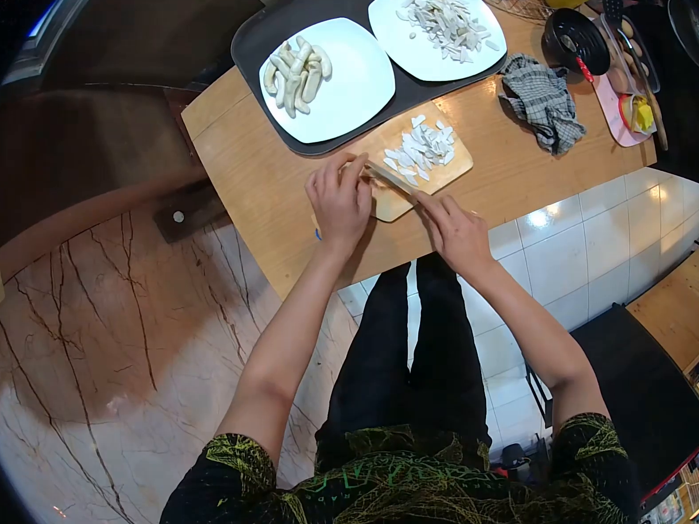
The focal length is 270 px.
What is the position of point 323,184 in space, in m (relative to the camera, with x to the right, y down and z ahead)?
(-0.039, -0.114, 0.391)

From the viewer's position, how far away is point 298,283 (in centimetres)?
42.0

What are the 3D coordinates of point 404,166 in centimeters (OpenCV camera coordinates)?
(9.2, -16.5, 44.1)

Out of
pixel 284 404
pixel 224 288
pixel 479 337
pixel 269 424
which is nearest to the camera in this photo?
pixel 269 424

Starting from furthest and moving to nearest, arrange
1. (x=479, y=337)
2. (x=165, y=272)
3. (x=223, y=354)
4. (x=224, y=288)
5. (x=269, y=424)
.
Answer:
(x=479, y=337) → (x=224, y=288) → (x=223, y=354) → (x=165, y=272) → (x=269, y=424)

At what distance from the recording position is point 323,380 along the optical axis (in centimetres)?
87.3

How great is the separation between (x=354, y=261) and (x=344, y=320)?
0.753m

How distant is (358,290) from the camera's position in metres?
1.296

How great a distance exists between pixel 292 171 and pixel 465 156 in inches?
12.32

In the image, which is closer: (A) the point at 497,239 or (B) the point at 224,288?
(B) the point at 224,288

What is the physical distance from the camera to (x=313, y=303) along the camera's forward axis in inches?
15.98

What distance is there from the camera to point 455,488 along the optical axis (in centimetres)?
17.3

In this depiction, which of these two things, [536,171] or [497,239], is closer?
[536,171]

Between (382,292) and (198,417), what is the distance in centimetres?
64.7

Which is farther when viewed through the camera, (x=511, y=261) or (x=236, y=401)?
(x=511, y=261)

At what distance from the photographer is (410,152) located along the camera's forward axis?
0.423 m

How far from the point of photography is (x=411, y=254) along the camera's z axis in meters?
0.525

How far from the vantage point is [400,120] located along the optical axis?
1.335 ft

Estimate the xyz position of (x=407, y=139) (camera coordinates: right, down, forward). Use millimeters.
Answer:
(95, -209, 419)

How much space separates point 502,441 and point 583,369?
6.699ft

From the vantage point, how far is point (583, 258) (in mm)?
1008

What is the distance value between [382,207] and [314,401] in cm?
64.5

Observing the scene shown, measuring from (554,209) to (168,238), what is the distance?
144.8 centimetres
